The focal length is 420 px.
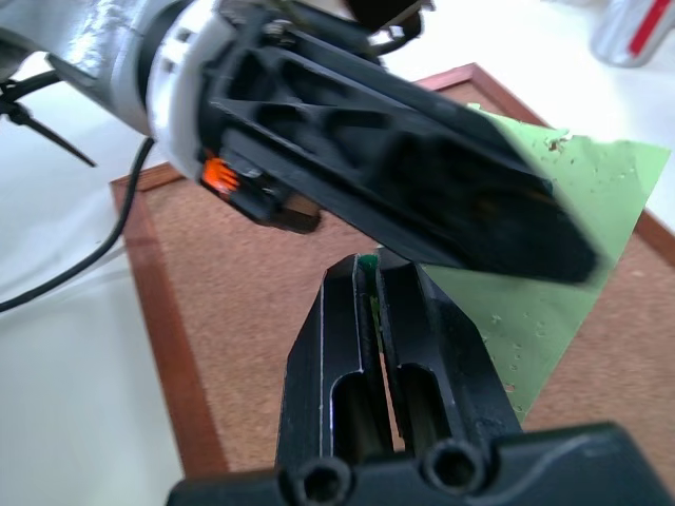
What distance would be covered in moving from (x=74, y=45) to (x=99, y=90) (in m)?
0.015

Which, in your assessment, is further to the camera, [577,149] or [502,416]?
[577,149]

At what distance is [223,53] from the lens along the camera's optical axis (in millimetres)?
108

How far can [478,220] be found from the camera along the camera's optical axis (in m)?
0.082

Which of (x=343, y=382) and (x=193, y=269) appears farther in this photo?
(x=193, y=269)

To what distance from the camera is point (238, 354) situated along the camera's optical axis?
0.699ft

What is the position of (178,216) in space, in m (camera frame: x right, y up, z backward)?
(-0.099, 0.023, -0.263)

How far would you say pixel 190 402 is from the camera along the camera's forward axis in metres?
0.199

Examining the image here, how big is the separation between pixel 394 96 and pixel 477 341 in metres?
0.050

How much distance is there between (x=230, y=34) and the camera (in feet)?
0.353

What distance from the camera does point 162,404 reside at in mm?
203

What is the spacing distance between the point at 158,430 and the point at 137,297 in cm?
7.5

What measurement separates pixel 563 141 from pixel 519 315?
3.9 centimetres

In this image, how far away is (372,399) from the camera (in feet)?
0.208

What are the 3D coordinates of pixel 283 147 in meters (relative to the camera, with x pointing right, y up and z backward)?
(-0.012, 0.024, -0.095)

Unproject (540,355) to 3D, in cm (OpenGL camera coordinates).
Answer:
(4.6, -2.3, -9.3)

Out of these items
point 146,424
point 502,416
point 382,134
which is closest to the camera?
point 502,416

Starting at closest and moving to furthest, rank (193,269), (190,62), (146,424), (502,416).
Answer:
1. (502,416)
2. (190,62)
3. (146,424)
4. (193,269)

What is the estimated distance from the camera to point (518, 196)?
0.262 ft

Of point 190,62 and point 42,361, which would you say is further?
point 42,361

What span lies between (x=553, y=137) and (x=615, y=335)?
189 millimetres

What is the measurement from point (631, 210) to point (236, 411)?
0.177 m

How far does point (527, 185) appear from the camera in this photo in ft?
0.256
